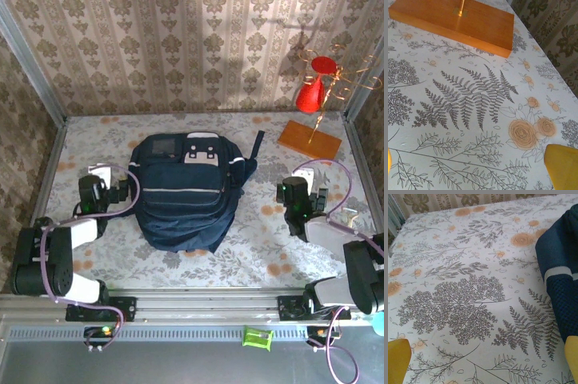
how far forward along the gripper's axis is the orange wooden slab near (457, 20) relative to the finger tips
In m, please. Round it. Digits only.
0.23

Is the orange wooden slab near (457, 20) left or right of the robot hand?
left

